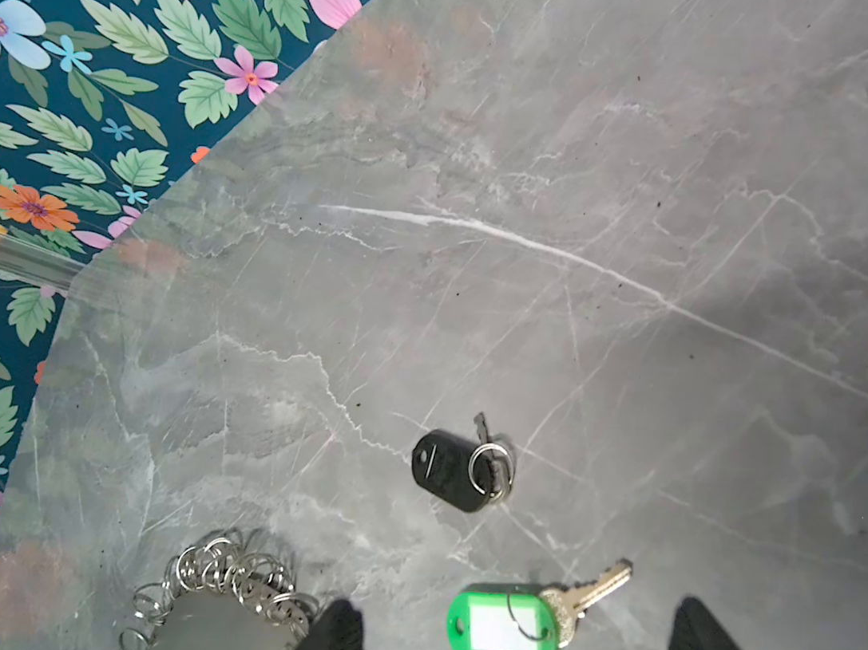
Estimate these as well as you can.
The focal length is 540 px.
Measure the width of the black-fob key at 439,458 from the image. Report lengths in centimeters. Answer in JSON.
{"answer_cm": 2.6}

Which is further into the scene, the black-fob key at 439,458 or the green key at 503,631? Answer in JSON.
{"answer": "black-fob key"}

